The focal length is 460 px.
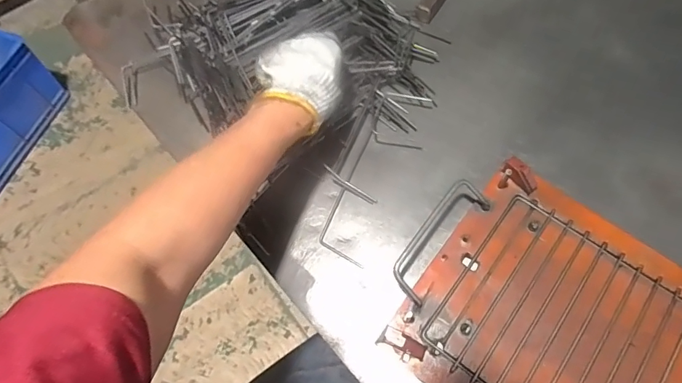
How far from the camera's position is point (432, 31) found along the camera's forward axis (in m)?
0.594

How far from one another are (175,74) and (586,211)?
0.506 m

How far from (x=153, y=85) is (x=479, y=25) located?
16.76 inches

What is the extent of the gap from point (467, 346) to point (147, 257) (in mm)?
290

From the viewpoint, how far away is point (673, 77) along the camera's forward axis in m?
0.556

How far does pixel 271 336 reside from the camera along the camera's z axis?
3.812ft

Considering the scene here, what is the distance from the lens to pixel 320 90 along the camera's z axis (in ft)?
1.460

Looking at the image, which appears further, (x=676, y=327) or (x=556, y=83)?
(x=556, y=83)

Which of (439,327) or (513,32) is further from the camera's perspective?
(513,32)

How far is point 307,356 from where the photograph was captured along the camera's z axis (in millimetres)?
599

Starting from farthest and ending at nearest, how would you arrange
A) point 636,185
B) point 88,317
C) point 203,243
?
point 636,185 > point 203,243 > point 88,317

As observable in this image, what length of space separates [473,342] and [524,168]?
187mm

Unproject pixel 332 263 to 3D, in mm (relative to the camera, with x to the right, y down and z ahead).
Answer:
(-7, 75, 491)

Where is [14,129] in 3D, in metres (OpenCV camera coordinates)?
(-0.876, -0.171, 1.358)

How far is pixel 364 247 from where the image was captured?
1.616 feet

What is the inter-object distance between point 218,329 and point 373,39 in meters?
0.862

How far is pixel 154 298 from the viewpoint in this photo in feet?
0.960

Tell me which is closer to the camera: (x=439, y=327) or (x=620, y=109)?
(x=439, y=327)

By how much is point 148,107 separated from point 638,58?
24.94 inches

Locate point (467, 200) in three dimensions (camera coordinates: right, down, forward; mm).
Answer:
(141, 10, 500)

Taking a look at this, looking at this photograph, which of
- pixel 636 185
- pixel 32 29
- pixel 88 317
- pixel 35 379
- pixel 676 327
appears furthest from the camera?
pixel 32 29

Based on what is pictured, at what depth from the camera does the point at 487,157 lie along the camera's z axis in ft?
1.700

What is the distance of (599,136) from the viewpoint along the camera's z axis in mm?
524
